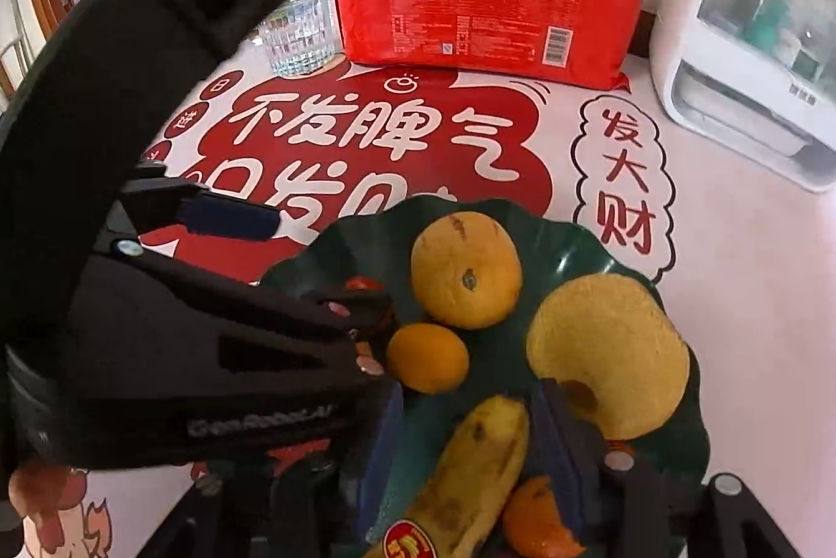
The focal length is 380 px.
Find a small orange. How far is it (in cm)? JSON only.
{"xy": [428, 359], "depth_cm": 15.7}
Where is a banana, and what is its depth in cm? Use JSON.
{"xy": [466, 484], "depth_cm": 12.6}
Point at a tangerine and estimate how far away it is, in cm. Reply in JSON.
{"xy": [537, 521], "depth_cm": 11.9}
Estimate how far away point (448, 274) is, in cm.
16.0
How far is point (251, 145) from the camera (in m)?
0.27
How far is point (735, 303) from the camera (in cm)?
21.3
